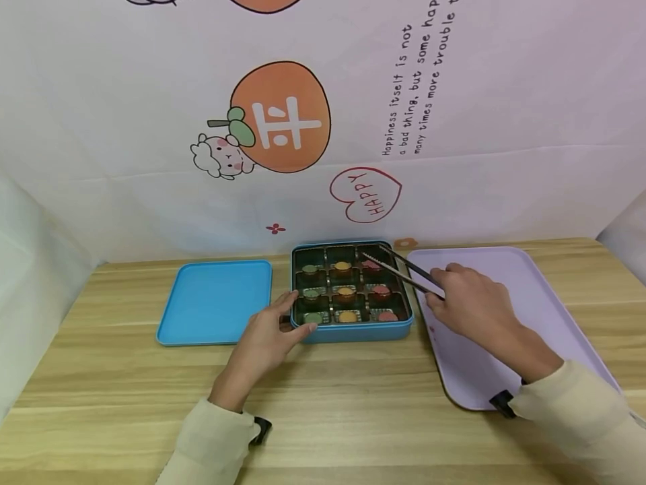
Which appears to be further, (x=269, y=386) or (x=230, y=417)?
(x=269, y=386)

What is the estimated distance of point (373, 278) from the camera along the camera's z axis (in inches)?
22.52

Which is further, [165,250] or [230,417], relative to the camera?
[165,250]

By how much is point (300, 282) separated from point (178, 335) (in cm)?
22.3

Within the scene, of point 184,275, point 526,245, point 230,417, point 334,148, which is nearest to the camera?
point 230,417

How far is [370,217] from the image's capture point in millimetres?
565

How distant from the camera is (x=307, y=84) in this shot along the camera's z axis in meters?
0.361

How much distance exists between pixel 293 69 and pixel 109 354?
1.755ft

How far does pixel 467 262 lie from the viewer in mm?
564

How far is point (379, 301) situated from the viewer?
558 millimetres

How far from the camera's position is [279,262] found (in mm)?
650

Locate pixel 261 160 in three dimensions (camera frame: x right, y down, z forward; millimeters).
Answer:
(-86, -128, 443)

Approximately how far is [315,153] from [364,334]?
302mm

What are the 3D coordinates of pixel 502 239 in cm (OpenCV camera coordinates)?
(34.7, -0.6, 65.2)

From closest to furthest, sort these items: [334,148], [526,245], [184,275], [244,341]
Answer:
1. [244,341]
2. [334,148]
3. [184,275]
4. [526,245]

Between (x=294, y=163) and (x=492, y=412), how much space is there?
452 mm

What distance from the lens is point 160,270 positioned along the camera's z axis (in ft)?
2.016

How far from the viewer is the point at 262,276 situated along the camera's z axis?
58.7cm

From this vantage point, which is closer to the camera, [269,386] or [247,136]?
[247,136]

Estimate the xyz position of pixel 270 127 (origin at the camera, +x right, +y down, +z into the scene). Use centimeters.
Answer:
(-6.6, -16.2, 40.1)

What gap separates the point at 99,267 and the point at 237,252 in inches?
11.60

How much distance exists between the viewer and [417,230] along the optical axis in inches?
24.08

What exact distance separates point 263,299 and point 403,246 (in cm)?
29.8
